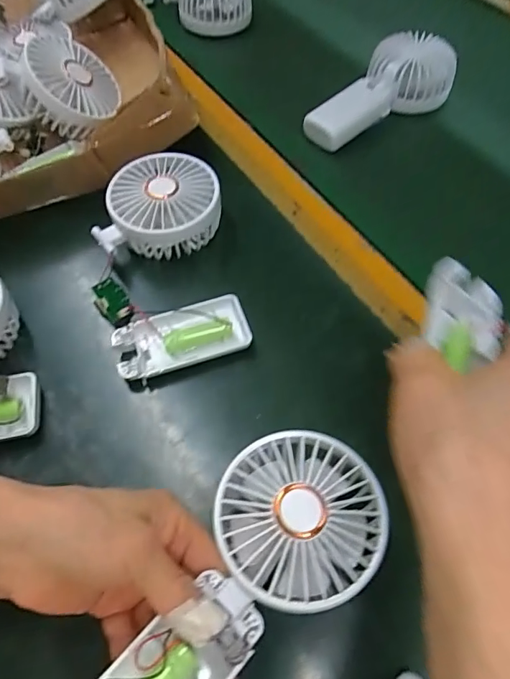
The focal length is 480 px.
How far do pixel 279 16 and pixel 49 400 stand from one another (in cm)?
54.2

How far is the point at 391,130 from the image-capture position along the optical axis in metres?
0.484

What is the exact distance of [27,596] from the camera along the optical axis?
221 mm

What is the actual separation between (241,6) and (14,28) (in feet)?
0.862

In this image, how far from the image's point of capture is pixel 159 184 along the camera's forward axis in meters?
0.373

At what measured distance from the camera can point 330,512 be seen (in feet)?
0.788

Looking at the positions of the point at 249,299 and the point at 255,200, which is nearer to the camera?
the point at 249,299

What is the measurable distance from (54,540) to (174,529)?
0.191 ft

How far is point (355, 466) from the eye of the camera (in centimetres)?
25.7

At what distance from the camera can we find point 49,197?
1.322 ft

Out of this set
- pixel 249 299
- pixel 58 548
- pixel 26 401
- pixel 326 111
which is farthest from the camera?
pixel 326 111

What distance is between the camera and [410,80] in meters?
0.487

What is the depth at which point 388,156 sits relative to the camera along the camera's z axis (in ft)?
1.592

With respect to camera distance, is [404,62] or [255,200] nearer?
[255,200]

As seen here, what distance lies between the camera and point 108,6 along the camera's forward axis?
20.36 inches

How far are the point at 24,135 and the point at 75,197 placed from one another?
94 mm

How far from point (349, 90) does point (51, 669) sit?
522 mm

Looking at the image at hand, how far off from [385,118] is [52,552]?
0.469 meters

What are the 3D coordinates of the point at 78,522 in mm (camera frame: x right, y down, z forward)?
(-80, 83, 217)

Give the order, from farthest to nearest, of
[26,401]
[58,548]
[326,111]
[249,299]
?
[326,111]
[249,299]
[26,401]
[58,548]

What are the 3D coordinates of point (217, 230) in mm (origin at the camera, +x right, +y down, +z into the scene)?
(-31, -91, 400)

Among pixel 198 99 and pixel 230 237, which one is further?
pixel 198 99

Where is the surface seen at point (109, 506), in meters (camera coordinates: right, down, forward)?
(-0.069, 0.080, 0.229)
